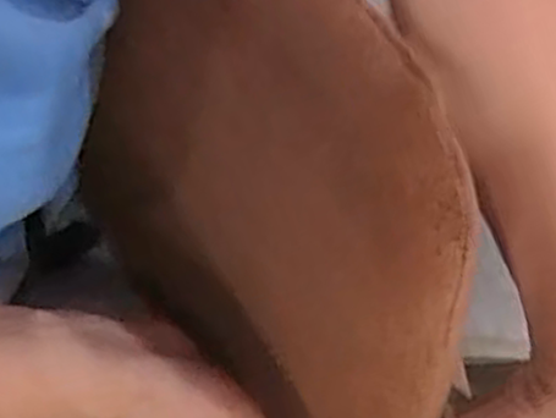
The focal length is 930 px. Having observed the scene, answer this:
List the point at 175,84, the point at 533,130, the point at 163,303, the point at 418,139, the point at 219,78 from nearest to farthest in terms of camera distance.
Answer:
the point at 418,139 < the point at 533,130 < the point at 219,78 < the point at 175,84 < the point at 163,303

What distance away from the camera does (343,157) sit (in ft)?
1.118

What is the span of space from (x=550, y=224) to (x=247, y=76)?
0.138 m

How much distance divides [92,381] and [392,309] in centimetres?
13.8

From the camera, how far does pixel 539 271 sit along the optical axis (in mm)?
378

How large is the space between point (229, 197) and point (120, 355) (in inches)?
3.39

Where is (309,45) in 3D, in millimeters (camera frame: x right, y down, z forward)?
(12, -63, 360)

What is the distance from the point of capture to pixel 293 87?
0.360 metres

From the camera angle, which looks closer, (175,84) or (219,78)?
(219,78)

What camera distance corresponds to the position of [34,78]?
34.5cm

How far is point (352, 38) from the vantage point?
0.356m

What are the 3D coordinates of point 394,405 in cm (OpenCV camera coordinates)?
(4.7, 8.0, 37.1)

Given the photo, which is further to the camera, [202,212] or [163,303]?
[163,303]

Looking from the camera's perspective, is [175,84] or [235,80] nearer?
[235,80]

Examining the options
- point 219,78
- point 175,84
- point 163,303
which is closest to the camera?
point 219,78

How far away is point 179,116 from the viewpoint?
0.460 meters

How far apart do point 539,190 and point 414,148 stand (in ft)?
0.250

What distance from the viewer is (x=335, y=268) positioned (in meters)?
0.356

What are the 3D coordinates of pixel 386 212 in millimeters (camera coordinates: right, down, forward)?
(39, 1, 328)

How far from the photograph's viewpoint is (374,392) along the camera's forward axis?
37.3 cm

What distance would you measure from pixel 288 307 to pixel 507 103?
12.6cm

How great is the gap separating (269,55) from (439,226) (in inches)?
4.06

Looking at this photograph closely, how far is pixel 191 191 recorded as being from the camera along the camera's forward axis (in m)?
0.466
